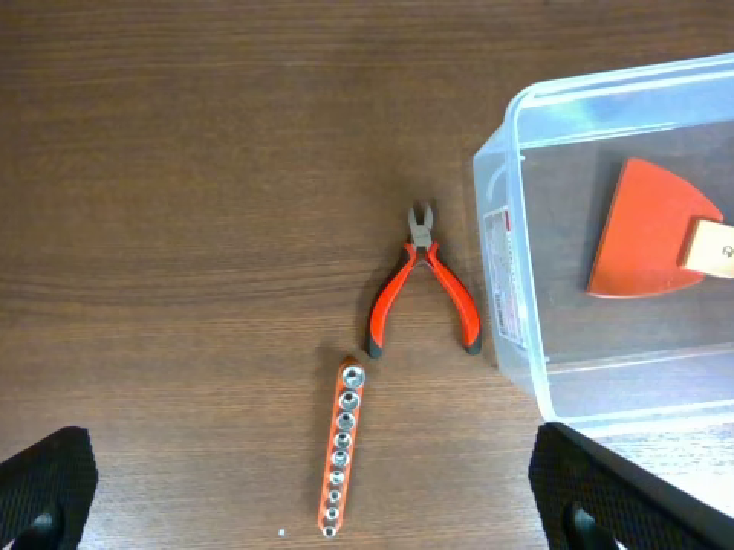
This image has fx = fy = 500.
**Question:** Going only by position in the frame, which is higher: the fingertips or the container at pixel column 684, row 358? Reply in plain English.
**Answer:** In the frame, the container at pixel column 684, row 358 appears higher than the fingertips.

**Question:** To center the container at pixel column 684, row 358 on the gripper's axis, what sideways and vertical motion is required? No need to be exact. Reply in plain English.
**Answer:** Move the gripper 10 in right and 5 in down.

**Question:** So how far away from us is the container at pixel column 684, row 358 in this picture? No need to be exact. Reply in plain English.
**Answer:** About 14 in from the camera.

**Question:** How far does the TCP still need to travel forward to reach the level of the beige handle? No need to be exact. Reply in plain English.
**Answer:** Something like 9 in.

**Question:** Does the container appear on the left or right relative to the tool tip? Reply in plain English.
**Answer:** Pretty sure it's right.

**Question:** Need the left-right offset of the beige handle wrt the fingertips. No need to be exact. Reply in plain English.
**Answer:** From here, 11 in right.

